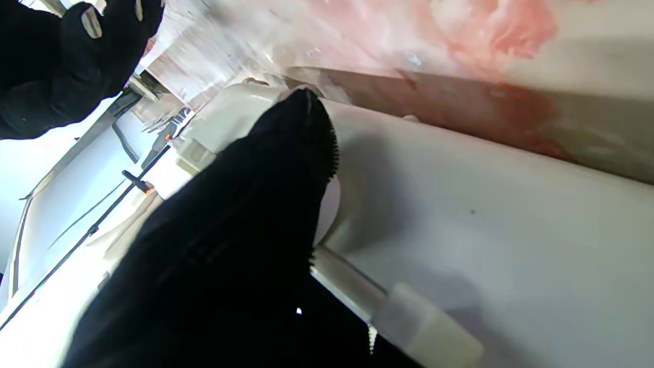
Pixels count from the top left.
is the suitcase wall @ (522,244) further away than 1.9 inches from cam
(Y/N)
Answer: Y
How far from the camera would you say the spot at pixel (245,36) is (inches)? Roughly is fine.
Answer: 8
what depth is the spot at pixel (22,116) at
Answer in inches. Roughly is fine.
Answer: 7
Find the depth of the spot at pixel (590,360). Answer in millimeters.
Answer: 83
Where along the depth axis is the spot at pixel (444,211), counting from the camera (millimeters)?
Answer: 109
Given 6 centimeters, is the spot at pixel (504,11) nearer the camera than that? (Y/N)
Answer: N
